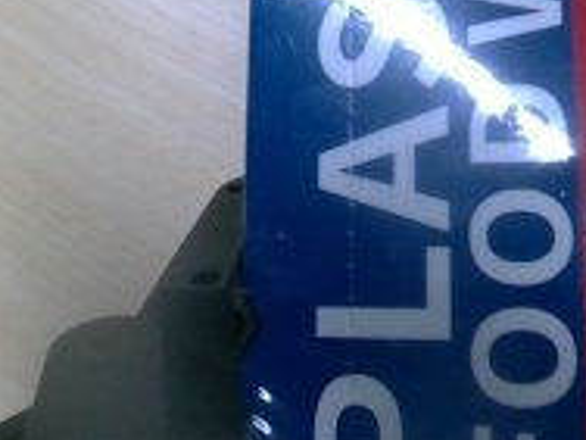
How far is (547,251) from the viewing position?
2.69 inches

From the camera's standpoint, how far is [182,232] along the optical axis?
14.8cm

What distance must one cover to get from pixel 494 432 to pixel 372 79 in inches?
1.57

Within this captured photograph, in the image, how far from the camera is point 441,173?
2.84 inches

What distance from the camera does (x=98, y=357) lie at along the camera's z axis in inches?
2.79

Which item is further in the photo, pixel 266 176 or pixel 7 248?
pixel 7 248

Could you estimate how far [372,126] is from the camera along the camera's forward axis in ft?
0.247

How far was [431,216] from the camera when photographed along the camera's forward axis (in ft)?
0.236

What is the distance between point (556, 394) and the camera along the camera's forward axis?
6.7 cm

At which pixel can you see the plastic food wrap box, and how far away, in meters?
[456,198], 0.071 meters

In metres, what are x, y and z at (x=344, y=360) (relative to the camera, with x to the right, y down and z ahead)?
(0.006, 0.015, 0.073)

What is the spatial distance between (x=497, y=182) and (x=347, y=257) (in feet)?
0.059

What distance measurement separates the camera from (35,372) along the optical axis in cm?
15.1

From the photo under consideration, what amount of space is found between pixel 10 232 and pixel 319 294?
101 millimetres

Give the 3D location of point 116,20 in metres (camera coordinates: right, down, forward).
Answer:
(-0.038, -0.044, 0.154)

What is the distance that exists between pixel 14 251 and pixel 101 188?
0.075 ft

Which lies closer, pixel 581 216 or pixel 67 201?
pixel 581 216

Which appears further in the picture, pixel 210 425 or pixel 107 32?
pixel 107 32
